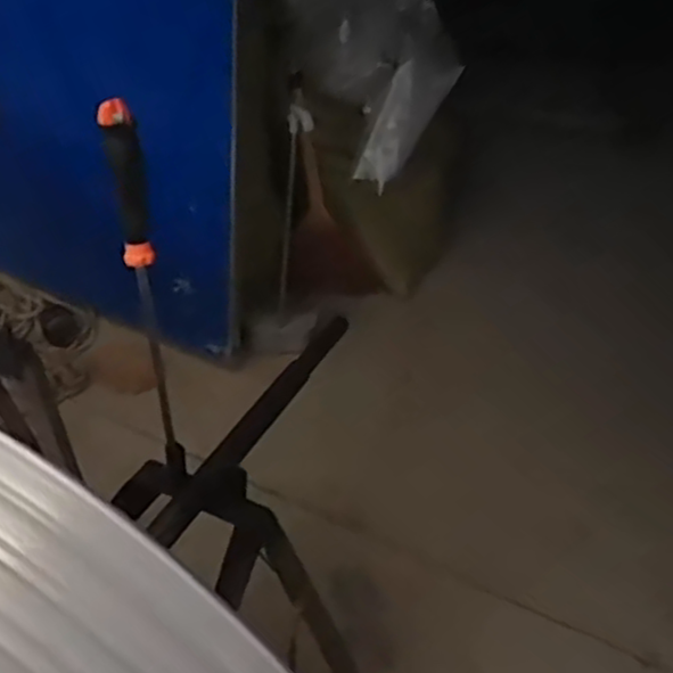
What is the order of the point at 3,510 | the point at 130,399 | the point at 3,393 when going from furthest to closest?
the point at 130,399, the point at 3,393, the point at 3,510

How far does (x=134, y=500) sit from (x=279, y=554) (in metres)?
0.22

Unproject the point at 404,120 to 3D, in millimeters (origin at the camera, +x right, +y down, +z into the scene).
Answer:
(198, -627, 2314)

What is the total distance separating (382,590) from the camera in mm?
1632

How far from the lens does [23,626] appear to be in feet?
1.70

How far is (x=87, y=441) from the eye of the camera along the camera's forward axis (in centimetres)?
197.7

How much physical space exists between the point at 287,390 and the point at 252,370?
2.778 feet

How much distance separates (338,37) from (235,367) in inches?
39.30

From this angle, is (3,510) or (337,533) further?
(337,533)

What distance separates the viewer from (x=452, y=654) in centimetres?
160.3

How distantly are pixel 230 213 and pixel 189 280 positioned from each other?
0.700 ft

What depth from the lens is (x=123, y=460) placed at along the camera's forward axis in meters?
1.95

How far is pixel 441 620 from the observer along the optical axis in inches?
63.66

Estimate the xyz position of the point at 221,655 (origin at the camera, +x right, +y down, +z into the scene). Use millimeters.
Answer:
(-82, 226, 567)

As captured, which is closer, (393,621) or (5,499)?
(5,499)

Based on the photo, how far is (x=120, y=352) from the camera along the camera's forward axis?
2.10 m

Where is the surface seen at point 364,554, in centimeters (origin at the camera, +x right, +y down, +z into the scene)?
(5.8, 44.4, 163.2)

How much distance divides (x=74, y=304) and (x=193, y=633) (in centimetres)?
172.8

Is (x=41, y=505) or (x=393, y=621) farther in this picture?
(x=393, y=621)

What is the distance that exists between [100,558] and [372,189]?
178.0 centimetres

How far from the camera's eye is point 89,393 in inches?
82.19

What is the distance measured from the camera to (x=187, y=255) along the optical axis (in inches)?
79.31

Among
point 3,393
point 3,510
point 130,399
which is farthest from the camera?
point 130,399
